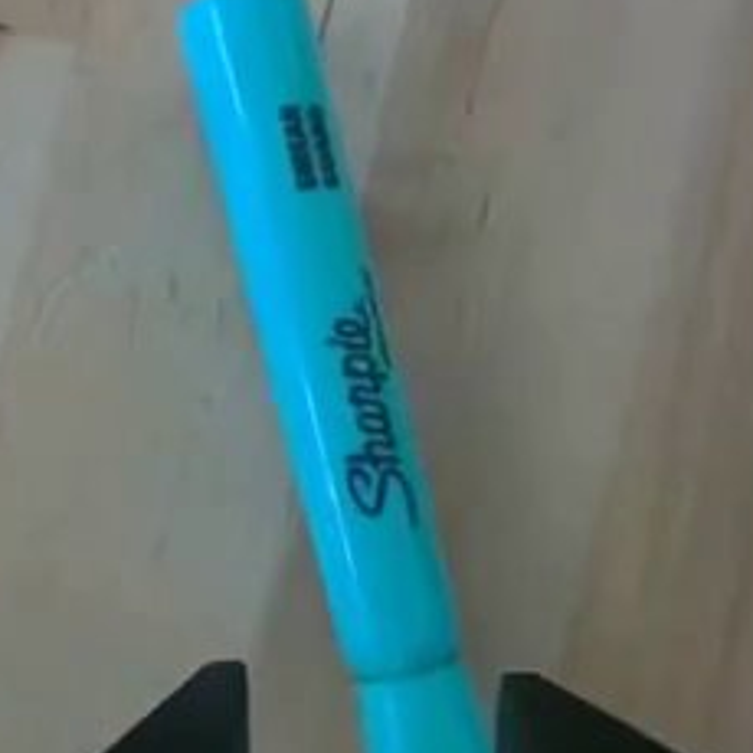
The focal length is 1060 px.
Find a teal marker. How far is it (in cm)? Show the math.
Position in the image: (345, 423)
Endpoints: (286, 441), (403, 412)
Size in the image = √((403 - 286)² + (441 - 412)²) = 121 px
Actual size ≈ 1.5 cm
Depth = focal length × actual size / size in the image = 1060 × 1.5 / 121 = 13.1 cm
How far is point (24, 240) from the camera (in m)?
0.152
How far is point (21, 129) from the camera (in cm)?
15.2
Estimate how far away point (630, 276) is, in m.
0.150
